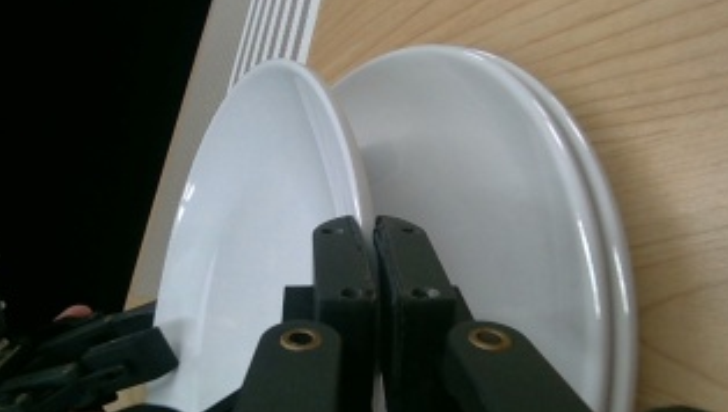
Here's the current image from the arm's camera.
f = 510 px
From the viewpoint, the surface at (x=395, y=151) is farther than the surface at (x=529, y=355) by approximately 11.2 centimeters.
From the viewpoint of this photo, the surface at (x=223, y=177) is 22.2 centimeters away.
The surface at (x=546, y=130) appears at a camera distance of 11.4 centimeters.
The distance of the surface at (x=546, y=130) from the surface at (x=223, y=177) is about 14.9 centimeters.
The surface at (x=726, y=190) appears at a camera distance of 10.7 centimeters.
